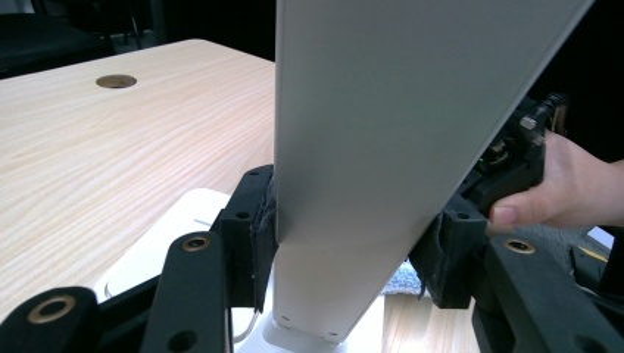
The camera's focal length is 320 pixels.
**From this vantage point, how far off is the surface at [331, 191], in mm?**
about 79mm

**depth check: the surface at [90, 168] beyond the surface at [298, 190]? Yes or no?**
yes

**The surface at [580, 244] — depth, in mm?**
about 1299mm

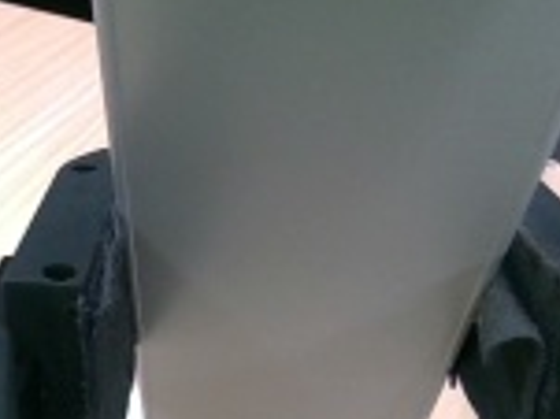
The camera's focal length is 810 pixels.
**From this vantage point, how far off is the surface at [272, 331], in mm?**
about 89mm

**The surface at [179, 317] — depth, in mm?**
about 90mm

